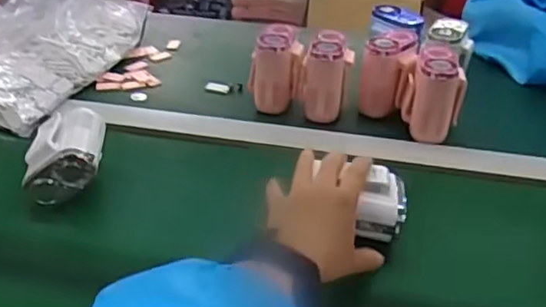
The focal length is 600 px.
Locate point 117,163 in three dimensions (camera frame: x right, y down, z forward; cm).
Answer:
(-15.0, 0.9, 57.5)

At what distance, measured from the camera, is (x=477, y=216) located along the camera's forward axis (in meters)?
1.117

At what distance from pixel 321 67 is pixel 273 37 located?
0.066 meters

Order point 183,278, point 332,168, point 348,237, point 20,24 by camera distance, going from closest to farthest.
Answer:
point 183,278 < point 348,237 < point 332,168 < point 20,24

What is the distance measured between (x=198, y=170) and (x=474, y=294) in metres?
0.706

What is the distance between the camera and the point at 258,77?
2.189ft

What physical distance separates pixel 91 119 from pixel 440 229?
805mm

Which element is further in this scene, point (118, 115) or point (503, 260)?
point (503, 260)

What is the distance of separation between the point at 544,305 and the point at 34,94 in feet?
2.821

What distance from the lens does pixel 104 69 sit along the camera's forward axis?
2.456 feet

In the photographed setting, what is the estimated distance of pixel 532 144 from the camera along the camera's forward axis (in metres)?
0.824

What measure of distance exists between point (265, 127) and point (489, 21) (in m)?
0.402

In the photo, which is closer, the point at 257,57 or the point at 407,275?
the point at 257,57

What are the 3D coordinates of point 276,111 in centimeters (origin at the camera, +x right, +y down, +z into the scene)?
(0.3, -4.7, 67.1)

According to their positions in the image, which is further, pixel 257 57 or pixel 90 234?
pixel 257 57

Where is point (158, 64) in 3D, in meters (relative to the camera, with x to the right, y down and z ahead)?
(-0.151, -0.117, 0.786)

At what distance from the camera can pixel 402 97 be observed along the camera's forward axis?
65.8 centimetres

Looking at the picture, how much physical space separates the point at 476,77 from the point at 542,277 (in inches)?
15.55

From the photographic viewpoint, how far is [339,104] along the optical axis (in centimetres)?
67.1

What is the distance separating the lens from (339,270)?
1.319 ft

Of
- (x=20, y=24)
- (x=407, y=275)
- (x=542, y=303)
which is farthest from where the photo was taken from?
(x=407, y=275)

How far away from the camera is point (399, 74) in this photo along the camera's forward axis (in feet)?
2.134

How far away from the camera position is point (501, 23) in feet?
2.714
